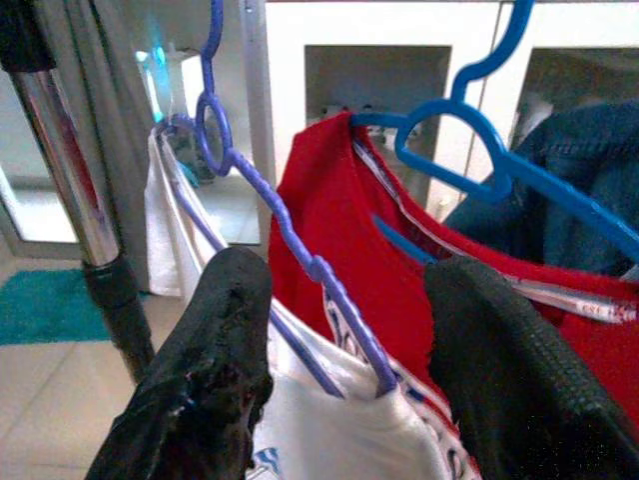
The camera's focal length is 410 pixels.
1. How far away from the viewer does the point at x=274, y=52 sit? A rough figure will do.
The point at x=274, y=52 sits 74cm from the camera.
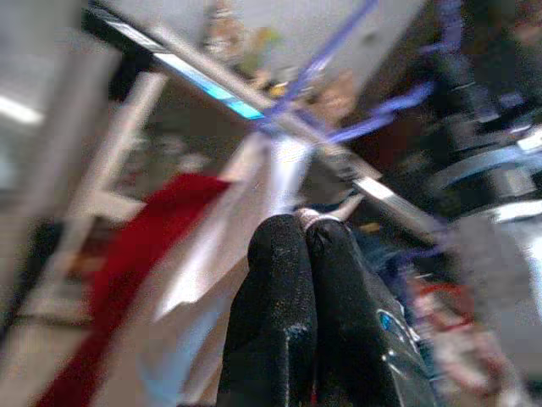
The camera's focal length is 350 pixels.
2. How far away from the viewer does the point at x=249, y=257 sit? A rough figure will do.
The point at x=249, y=257 sits 8cm from the camera.
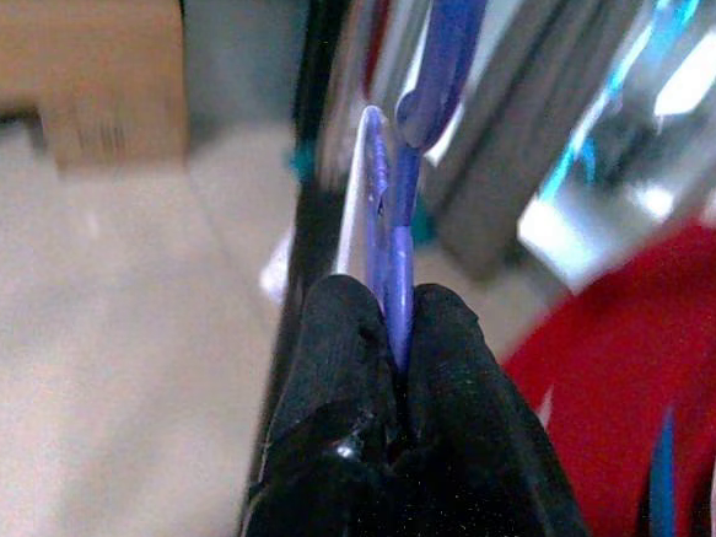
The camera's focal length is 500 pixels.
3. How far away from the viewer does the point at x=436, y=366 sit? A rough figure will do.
The point at x=436, y=366 sits 7cm from the camera.
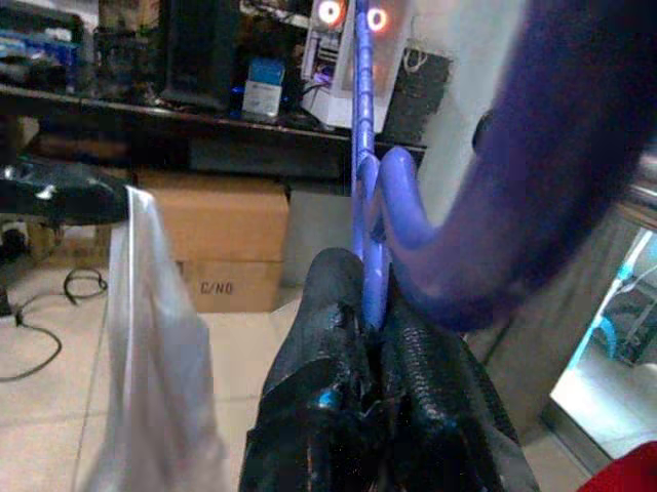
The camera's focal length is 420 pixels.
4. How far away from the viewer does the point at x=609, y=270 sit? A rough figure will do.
The point at x=609, y=270 sits 92cm from the camera.
